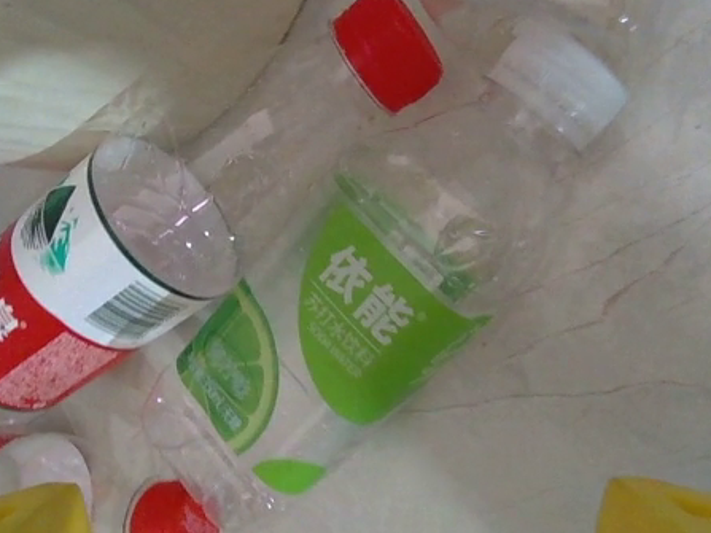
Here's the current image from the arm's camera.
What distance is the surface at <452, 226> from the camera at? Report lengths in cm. 15.4
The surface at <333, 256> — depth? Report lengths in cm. 16.0
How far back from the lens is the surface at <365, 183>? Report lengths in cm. 16.2
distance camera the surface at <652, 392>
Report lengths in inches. 7.2
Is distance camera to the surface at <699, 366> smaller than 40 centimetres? yes
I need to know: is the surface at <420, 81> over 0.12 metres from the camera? yes
